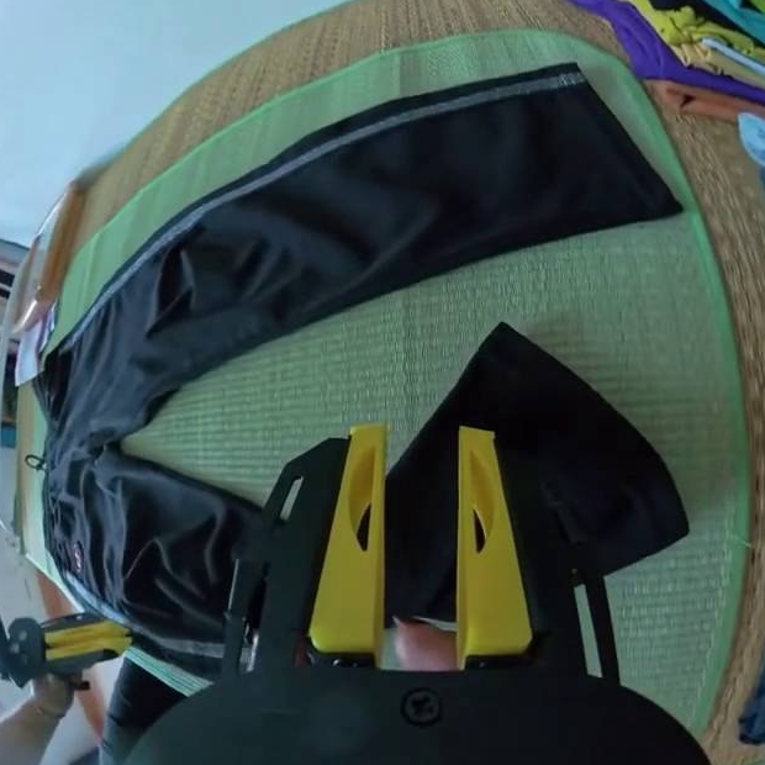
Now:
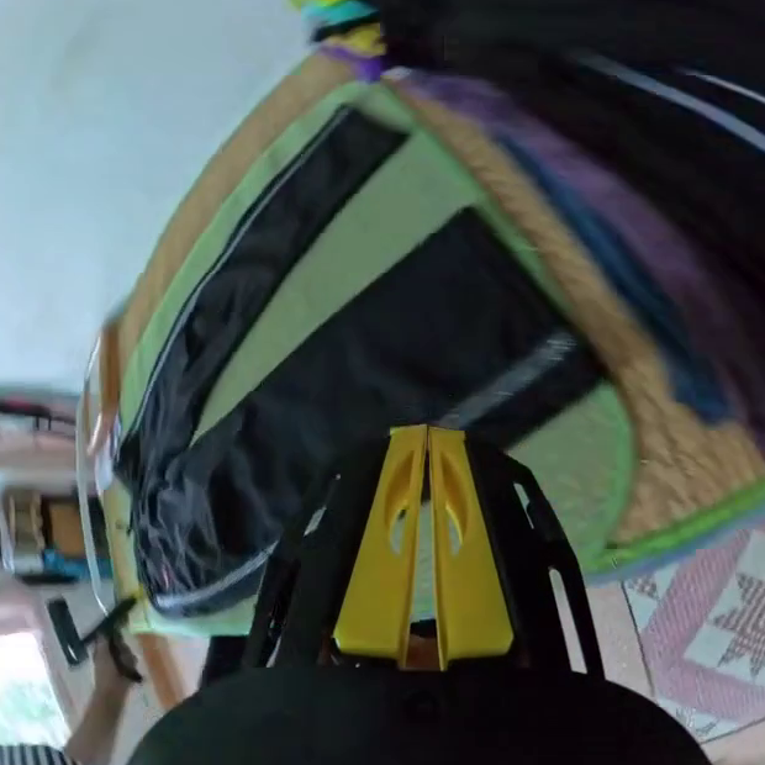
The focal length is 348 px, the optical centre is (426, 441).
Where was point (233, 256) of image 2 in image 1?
[265, 178]
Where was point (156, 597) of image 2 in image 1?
[64, 570]
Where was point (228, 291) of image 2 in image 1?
[240, 233]
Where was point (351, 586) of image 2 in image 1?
on the gripper
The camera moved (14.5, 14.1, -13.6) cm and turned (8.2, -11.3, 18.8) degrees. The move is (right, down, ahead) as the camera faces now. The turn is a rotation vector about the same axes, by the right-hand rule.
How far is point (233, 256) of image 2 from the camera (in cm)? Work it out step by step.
Same point in image 1: (265, 178)
Lens distortion: too large to triangulate
Estimated depth ~ 49.7 cm
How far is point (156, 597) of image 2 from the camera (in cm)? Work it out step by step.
Same point in image 1: (64, 570)
Lens distortion: too large to triangulate
Estimated depth ~ 62.8 cm
